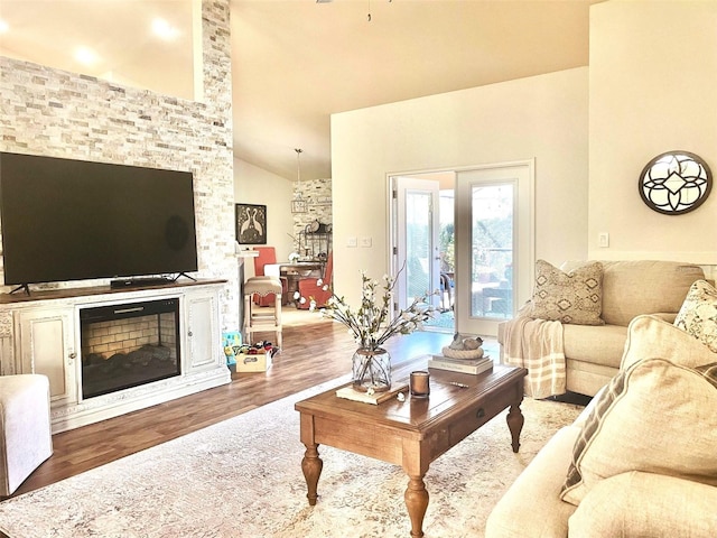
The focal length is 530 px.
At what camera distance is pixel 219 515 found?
2.26m

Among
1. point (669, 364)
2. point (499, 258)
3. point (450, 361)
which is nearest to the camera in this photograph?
point (669, 364)

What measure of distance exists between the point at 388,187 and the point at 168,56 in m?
2.86

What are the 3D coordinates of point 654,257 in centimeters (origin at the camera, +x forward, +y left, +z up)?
(416, -233, 9)

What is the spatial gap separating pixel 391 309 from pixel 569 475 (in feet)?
17.7

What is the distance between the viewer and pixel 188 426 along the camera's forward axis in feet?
11.0

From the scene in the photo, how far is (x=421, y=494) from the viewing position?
6.44 ft

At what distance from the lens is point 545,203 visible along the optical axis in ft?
17.4

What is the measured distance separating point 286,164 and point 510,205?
5.03 metres

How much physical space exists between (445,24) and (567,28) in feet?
3.36

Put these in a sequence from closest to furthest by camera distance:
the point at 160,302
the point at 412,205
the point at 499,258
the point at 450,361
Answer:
the point at 450,361 < the point at 160,302 < the point at 499,258 < the point at 412,205

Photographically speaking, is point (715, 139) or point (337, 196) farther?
point (337, 196)

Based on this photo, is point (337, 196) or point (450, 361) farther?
point (337, 196)

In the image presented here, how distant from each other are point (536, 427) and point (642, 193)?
2.16 metres

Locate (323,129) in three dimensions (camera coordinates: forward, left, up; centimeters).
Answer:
(745, 50, 196)

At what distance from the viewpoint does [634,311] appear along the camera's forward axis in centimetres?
370

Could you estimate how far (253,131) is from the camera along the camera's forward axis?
813 centimetres

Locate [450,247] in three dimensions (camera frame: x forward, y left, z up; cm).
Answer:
(956, -167, 39)

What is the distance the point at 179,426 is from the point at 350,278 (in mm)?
3888

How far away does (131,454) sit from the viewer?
9.58 ft

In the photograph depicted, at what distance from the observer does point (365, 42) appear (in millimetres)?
5062

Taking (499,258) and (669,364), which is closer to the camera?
(669,364)

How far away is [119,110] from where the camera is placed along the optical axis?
3916 millimetres
